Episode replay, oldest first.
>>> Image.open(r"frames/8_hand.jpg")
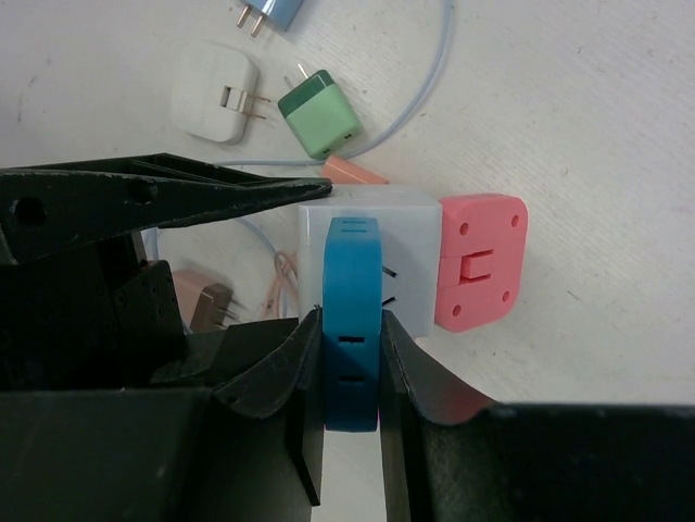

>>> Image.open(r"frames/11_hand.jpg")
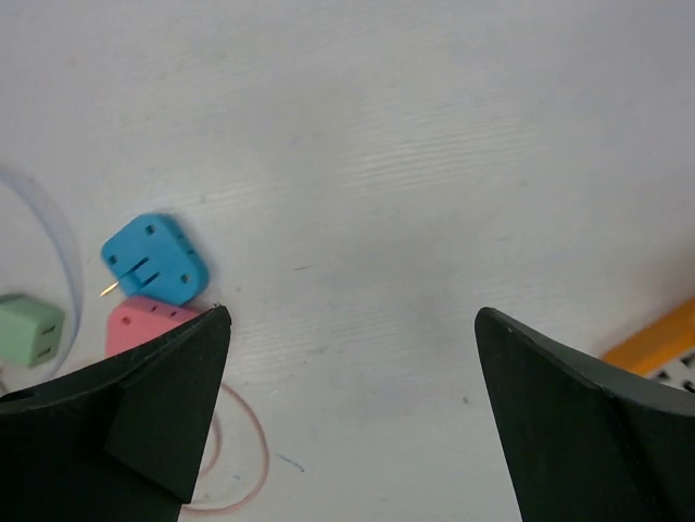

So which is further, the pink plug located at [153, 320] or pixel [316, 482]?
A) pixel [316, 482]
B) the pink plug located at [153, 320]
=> A
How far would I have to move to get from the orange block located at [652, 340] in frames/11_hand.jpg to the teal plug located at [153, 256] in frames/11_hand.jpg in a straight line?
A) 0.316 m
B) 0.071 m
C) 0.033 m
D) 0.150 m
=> A
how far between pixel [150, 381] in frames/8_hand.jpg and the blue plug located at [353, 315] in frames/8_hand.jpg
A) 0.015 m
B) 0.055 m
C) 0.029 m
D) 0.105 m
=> D
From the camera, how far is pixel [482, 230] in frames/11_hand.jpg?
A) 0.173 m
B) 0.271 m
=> B
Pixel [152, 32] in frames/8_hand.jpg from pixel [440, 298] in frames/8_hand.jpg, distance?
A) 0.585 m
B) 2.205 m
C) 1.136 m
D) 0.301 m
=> D
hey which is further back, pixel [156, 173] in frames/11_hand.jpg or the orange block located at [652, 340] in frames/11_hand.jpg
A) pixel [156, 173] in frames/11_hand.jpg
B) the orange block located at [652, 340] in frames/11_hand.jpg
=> A
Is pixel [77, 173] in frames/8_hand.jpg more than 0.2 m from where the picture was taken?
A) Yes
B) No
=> B
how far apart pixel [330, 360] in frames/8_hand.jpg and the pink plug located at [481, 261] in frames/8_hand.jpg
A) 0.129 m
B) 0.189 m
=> A
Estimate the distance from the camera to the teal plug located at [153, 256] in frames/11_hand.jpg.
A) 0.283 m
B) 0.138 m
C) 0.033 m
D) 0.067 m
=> A
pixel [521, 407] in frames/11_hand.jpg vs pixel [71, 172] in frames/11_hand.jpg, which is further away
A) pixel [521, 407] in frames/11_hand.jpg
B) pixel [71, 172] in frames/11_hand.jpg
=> B
